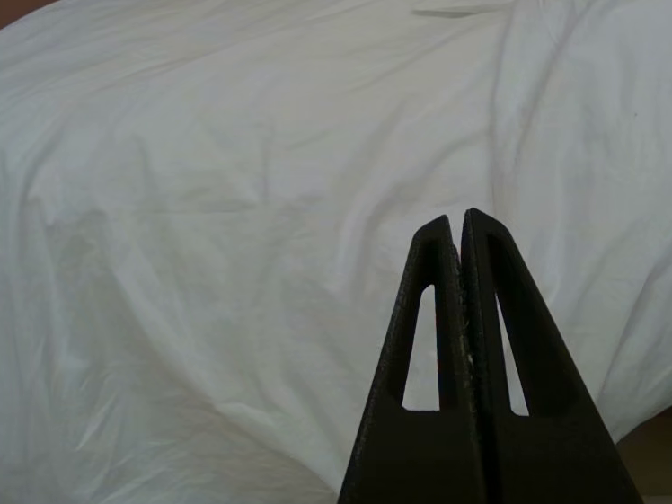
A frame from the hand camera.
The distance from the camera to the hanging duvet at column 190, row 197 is 49 cm.
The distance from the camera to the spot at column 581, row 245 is 38 cm.
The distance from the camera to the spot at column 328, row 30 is 59 cm.
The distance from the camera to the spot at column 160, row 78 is 56 cm.
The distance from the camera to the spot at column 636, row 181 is 37 cm.
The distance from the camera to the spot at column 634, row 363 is 38 cm.
